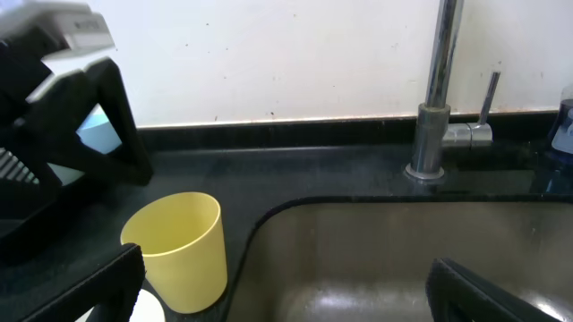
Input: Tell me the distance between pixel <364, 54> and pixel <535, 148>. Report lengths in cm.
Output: 29.8 centimeters
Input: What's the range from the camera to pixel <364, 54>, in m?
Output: 0.442 meters
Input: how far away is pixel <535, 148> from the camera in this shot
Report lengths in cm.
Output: 44.3 centimeters
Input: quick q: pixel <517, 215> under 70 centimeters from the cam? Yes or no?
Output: yes
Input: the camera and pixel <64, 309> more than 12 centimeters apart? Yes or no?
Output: no
